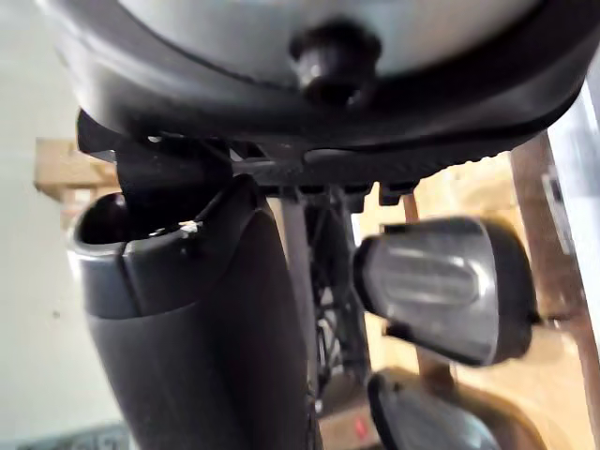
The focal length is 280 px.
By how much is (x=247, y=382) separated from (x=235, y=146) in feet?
0.174

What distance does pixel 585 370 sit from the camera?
0.672 ft

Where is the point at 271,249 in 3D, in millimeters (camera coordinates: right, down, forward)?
(-9, 5, 73)

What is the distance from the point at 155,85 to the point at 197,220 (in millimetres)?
25

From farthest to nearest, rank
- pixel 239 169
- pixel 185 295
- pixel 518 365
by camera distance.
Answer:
pixel 518 365
pixel 239 169
pixel 185 295

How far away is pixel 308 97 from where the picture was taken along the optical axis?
5.1cm

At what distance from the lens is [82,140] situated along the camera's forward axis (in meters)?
0.068

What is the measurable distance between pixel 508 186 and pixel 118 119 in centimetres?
27.5

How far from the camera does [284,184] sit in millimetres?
81

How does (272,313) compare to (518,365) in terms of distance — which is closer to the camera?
(272,313)

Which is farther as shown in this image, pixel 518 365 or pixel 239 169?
pixel 518 365

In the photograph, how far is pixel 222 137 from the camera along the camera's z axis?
0.060 metres

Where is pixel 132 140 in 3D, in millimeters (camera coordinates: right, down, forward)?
(-37, -19, 61)

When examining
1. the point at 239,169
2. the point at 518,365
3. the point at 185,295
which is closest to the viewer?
the point at 185,295

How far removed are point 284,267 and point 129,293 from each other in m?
0.038

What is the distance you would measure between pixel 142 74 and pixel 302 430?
0.312ft

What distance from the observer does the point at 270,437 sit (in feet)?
0.226

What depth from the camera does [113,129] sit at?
0.060m

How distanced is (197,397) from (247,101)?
2.29 inches

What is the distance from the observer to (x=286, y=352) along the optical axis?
0.074 meters

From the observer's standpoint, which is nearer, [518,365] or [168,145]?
[168,145]

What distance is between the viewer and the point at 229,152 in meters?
0.068

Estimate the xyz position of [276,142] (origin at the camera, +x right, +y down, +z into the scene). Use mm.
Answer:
(-7, -19, 62)
